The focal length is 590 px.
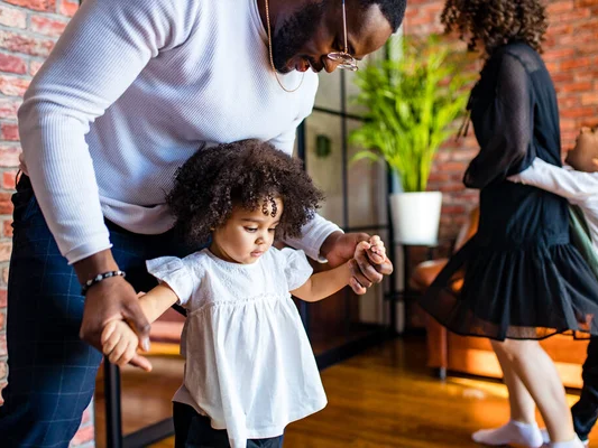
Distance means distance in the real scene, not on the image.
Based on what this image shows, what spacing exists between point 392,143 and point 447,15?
1639 mm

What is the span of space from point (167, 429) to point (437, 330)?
1478 millimetres

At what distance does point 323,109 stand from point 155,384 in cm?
185

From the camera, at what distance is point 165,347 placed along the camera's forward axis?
2639 millimetres

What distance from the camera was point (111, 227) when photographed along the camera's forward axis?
3.51ft

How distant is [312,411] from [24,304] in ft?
1.88

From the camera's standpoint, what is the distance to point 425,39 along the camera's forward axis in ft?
13.0

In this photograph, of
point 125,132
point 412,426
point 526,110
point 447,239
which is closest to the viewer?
point 125,132

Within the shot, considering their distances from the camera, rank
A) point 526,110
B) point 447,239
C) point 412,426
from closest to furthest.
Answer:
point 526,110 < point 412,426 < point 447,239

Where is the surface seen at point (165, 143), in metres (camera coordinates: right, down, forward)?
(-0.23, -0.14, 1.03)

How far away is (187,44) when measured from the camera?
36.2 inches

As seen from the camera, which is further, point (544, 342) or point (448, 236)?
point (448, 236)

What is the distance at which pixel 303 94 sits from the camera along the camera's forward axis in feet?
3.78

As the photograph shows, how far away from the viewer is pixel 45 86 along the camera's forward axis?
82cm

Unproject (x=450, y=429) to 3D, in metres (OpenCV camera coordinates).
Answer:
(0.62, 0.85, 2.40)

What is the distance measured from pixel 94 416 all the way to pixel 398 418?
126cm

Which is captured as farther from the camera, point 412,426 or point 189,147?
point 412,426

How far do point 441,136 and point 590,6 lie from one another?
1.13 metres

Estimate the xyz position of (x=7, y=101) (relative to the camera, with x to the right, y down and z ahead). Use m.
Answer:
(-0.86, -0.36, 1.74)

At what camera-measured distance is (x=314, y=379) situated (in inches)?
46.4

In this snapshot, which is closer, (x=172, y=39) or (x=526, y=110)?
(x=172, y=39)

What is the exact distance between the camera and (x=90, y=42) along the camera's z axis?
822mm

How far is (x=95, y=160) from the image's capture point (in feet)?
3.30
